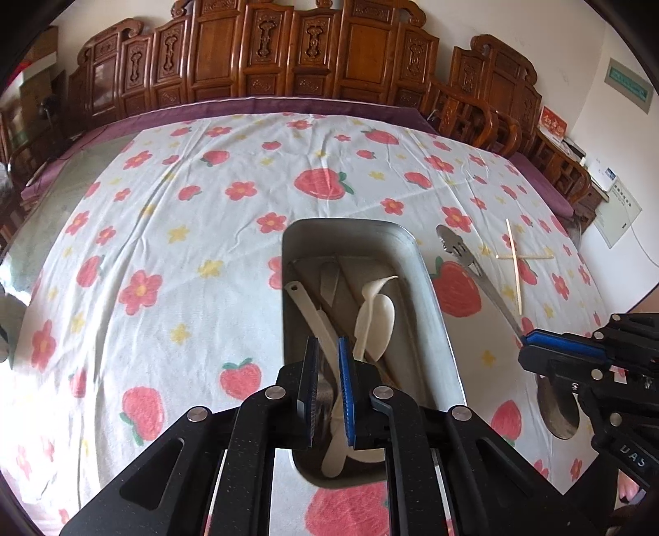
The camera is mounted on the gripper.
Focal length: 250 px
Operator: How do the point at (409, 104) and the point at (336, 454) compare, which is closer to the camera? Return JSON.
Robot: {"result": "point at (336, 454)"}
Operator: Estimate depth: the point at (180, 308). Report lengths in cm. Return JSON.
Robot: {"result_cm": 21.3}
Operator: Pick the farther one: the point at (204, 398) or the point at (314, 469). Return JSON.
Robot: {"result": "point at (204, 398)"}
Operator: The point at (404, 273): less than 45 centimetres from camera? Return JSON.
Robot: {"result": true}
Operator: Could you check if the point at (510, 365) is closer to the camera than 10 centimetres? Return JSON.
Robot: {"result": false}
